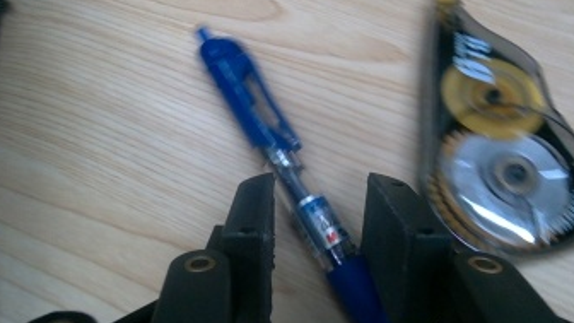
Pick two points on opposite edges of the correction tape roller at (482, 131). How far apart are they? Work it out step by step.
Real span ~ 7.3 cm
Endpoints: (433, 48), (553, 250)
Apparent span = sqrt((553 - 433)**2 + (250 - 48)**2) = 235 px
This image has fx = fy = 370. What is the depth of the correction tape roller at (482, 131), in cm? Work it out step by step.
Depth = focal length * real span / apparent span = 370 * 7.3 / 235 = 11.5 cm
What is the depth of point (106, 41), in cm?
13.8
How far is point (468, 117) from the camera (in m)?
0.113
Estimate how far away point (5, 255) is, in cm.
10.9
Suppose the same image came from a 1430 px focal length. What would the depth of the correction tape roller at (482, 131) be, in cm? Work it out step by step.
Depth = focal length * real span / apparent span = 1430 * 7.3 / 235 = 44.4 cm
